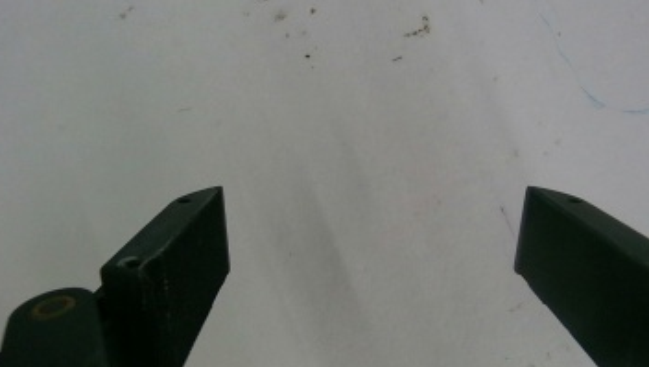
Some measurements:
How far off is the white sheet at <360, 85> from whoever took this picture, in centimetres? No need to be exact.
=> Approximately 18 cm
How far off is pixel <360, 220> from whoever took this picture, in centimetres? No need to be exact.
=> Approximately 18 cm
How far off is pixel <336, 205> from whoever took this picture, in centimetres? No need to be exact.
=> Approximately 18 cm
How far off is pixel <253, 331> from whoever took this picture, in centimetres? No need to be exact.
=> Approximately 17 cm
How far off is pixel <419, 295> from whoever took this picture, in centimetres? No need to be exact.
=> Approximately 18 cm
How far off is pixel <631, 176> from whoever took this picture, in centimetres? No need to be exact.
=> Approximately 19 cm
